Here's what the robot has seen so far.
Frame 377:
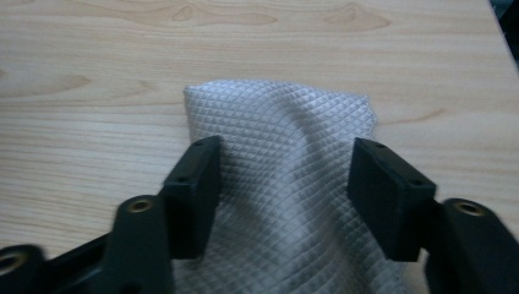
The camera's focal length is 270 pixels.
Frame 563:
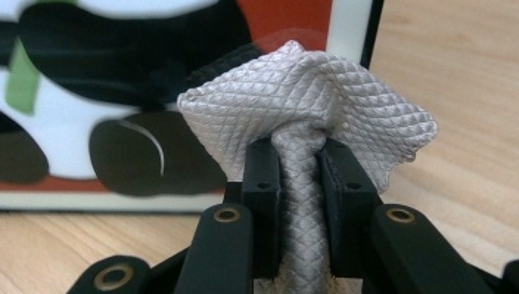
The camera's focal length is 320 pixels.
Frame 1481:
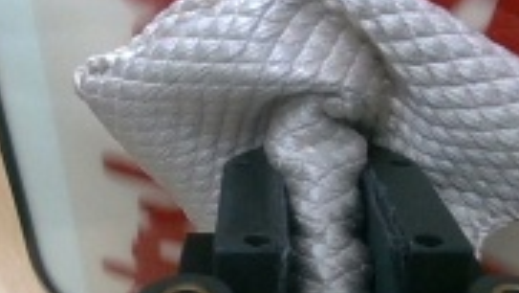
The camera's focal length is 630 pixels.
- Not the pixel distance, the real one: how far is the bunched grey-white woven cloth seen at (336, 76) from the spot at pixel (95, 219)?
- 93 millimetres
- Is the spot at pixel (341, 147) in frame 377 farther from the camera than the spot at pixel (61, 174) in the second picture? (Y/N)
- N
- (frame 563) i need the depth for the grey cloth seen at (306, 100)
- 90 millimetres
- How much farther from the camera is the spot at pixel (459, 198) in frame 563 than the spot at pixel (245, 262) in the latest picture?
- 71 millimetres
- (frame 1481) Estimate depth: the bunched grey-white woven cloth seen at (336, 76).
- 89 millimetres
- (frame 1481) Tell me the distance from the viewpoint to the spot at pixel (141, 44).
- 92 millimetres
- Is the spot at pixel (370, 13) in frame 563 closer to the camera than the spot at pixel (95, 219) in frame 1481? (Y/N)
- Y
